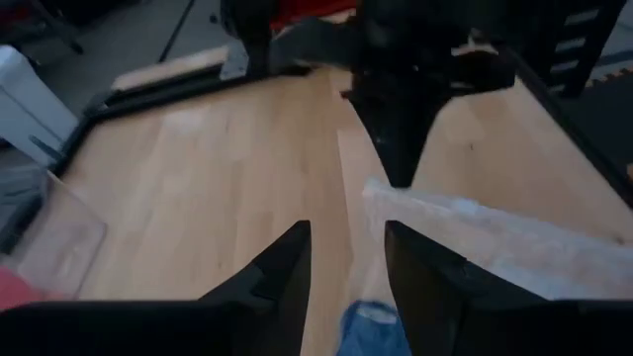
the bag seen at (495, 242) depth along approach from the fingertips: 0.15 m.
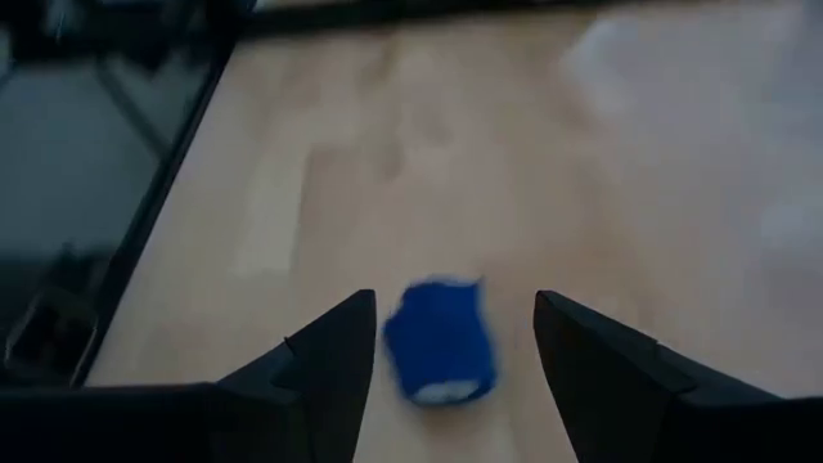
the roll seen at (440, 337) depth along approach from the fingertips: 0.08 m.
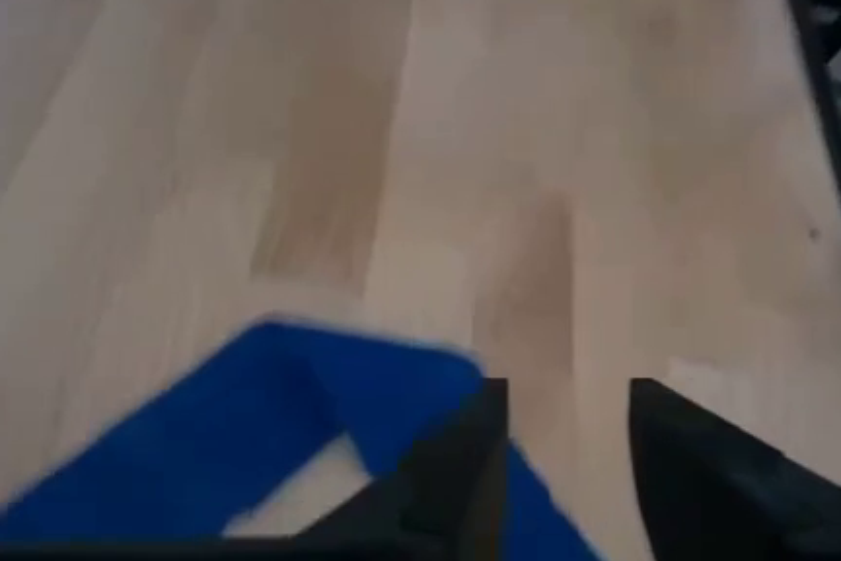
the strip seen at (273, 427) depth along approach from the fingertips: 0.09 m.
